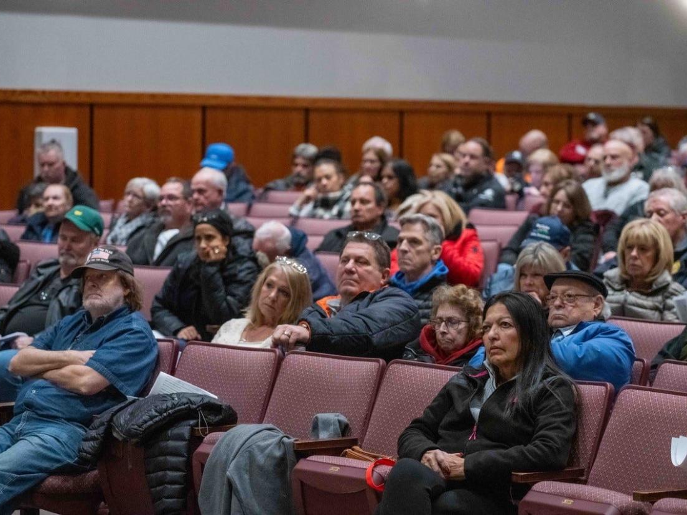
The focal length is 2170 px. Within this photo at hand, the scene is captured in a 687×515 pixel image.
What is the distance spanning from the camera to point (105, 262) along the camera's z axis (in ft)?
28.4

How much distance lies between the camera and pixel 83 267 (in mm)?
8685

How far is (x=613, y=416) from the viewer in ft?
22.0

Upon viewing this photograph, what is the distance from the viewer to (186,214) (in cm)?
1323

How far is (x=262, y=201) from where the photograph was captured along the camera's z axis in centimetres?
1824

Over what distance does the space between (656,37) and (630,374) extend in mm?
17281

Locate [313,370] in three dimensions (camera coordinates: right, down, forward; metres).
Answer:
(-0.11, 0.41, 7.95)

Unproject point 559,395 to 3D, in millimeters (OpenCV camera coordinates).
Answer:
(664, 424, 6664)

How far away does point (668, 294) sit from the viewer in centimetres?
959

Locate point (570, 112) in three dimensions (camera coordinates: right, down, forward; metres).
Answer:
(2.61, -1.67, 24.88)

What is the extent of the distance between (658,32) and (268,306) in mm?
15793

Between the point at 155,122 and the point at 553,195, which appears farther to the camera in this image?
the point at 155,122

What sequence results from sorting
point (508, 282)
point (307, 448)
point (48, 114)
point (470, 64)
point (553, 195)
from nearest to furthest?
point (307, 448)
point (508, 282)
point (553, 195)
point (48, 114)
point (470, 64)

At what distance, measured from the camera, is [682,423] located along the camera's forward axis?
6526 mm

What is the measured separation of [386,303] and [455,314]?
50 cm

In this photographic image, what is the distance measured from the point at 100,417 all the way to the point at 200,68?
1358 cm

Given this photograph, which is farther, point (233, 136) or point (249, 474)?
point (233, 136)

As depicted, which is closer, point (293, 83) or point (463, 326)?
point (463, 326)

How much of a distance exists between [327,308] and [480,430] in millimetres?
2362

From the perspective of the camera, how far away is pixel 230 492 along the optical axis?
711 cm

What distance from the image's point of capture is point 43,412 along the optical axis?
8210mm

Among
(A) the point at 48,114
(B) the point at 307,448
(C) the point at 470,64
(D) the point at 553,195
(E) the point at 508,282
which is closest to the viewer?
(B) the point at 307,448

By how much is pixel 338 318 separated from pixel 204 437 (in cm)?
98
